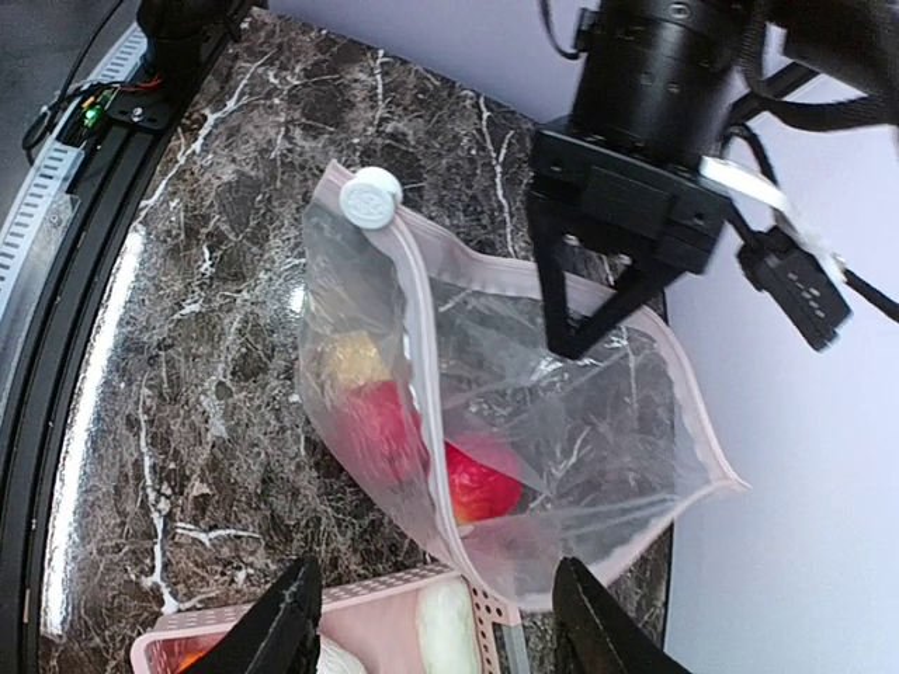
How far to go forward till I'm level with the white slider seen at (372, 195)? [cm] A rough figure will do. 7 centimetres
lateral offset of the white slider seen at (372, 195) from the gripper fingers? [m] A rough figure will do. Left 0.02 metres
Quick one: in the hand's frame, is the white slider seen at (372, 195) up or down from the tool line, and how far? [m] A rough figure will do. Up 0.07 metres
